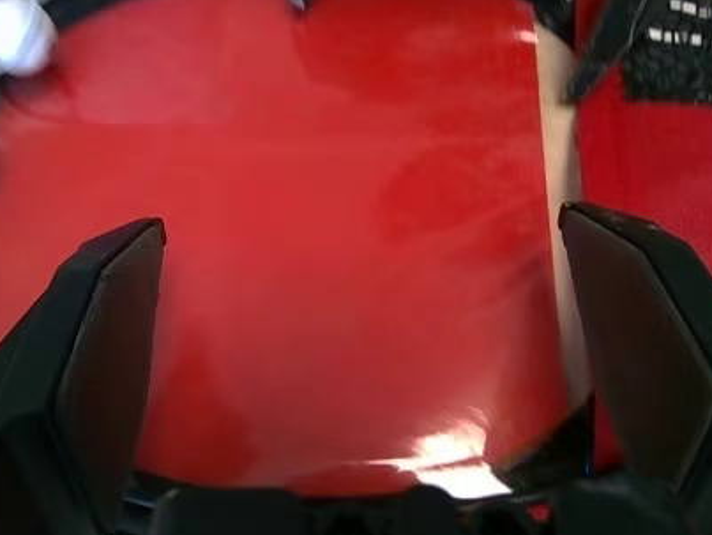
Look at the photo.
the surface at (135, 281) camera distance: 10.8 centimeters
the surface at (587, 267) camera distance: 11.5 centimeters
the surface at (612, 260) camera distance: 10.6 centimeters
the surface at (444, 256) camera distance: 15.6 centimeters
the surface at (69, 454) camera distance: 8.1 centimeters
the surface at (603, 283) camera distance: 10.9 centimeters
